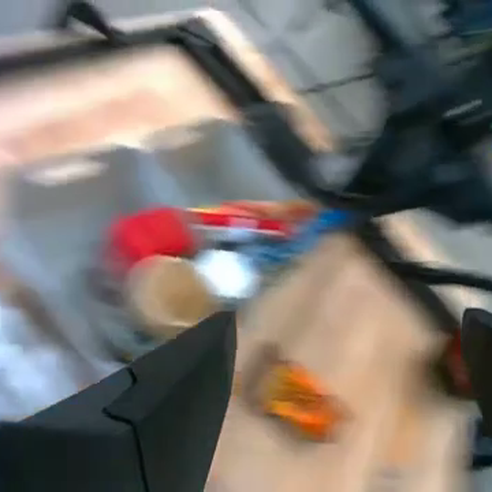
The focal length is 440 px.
With 0.14 m more along my pointing direction, would I still be short of the grey two-part bin at (x=66, y=196)?
Yes
Compute the lateral displacement of the grey two-part bin at (x=66, y=196) from the center of the fingertips. Answer in metres. Reply in plain English.
Centering the tool tip on the grey two-part bin at (x=66, y=196) calls for a sideways translation of 0.234 m to the left.
